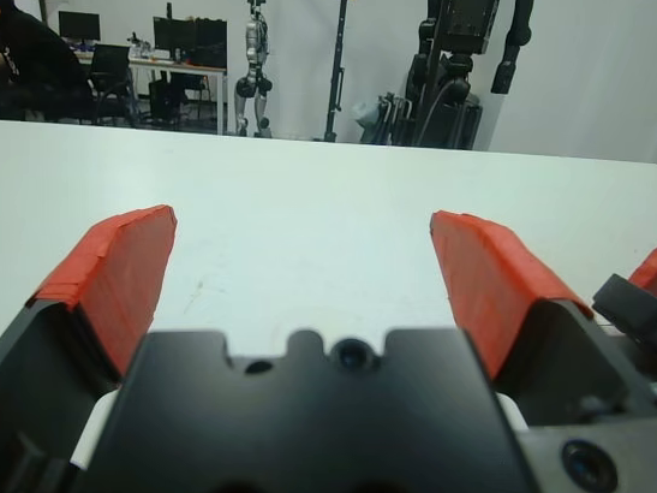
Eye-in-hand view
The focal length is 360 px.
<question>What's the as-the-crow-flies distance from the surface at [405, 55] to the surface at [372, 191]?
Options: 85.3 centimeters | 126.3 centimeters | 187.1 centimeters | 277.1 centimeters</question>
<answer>277.1 centimeters</answer>
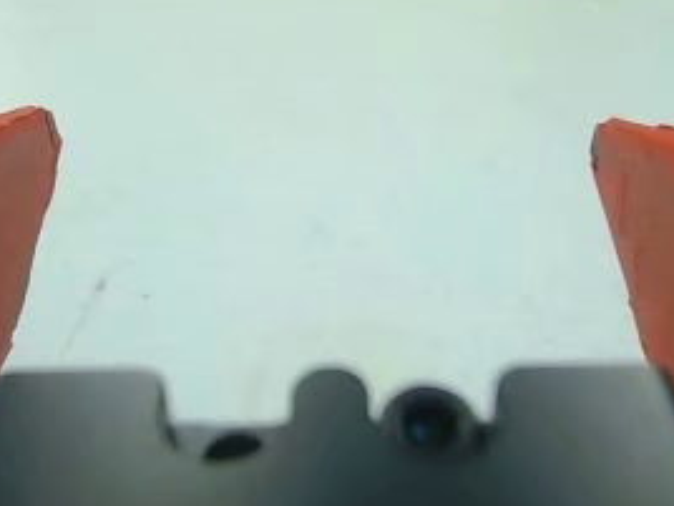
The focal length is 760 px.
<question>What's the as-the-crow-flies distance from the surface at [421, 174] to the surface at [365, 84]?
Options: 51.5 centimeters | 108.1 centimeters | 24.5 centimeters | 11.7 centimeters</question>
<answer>11.7 centimeters</answer>
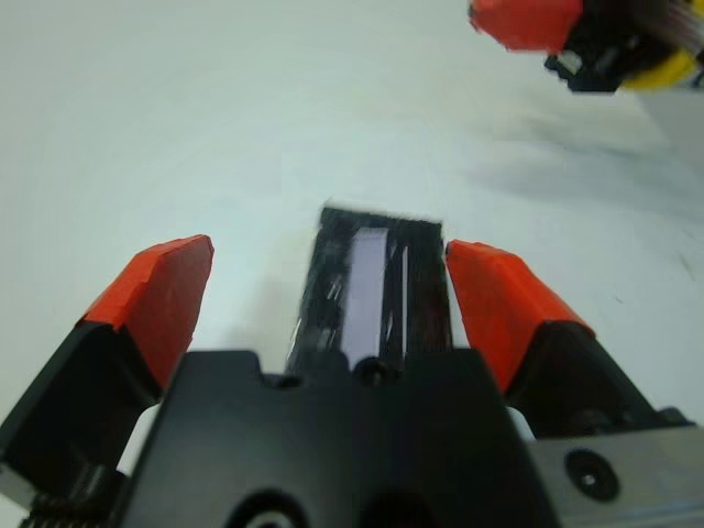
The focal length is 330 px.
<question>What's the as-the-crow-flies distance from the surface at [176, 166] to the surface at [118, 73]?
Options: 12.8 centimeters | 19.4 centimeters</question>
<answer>12.8 centimeters</answer>
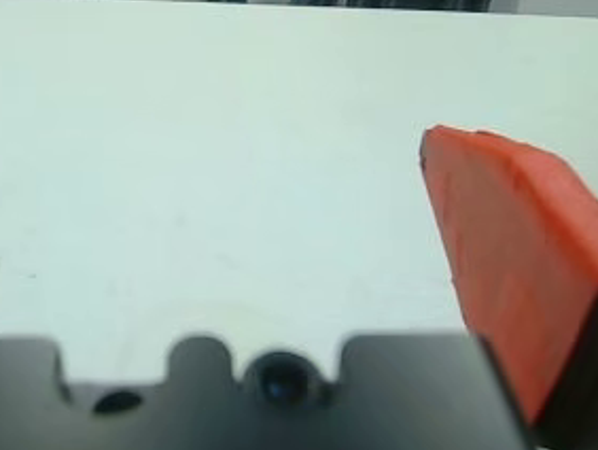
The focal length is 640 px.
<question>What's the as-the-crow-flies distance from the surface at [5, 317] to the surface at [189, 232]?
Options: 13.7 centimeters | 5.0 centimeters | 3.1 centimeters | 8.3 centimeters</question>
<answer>8.3 centimeters</answer>
